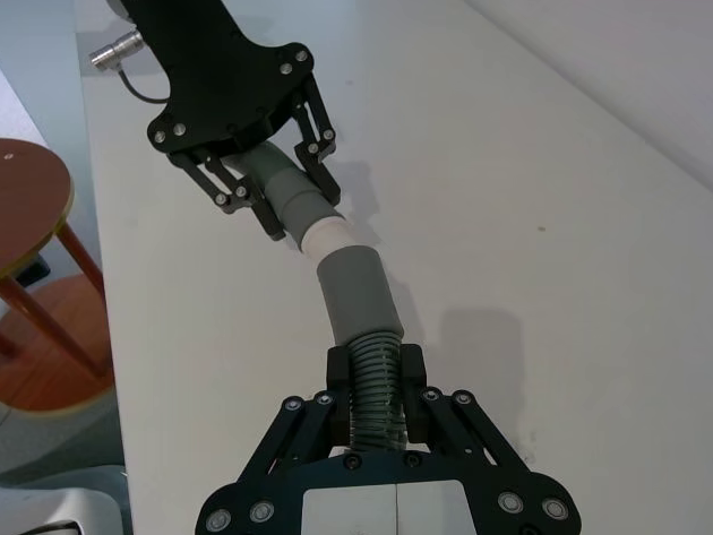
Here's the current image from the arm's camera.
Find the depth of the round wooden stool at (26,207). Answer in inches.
26.3 inches, roughly.
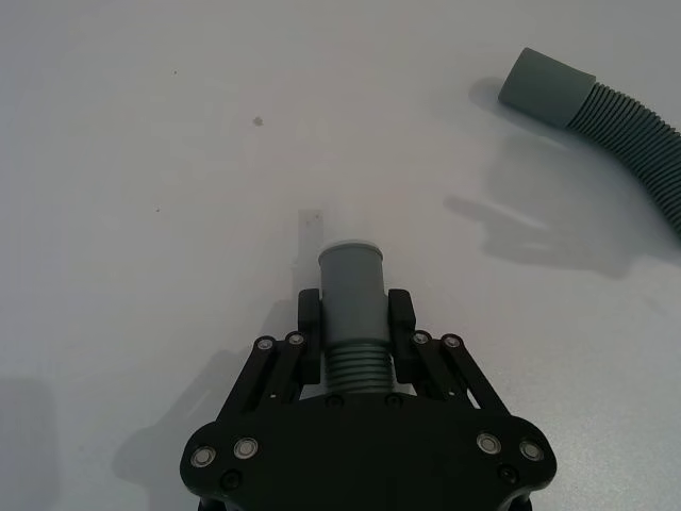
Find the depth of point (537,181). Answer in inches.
8.9 inches, roughly.
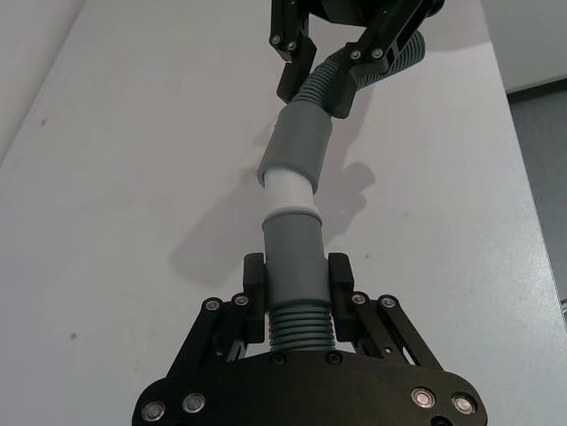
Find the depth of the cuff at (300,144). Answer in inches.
7.1 inches, roughly.
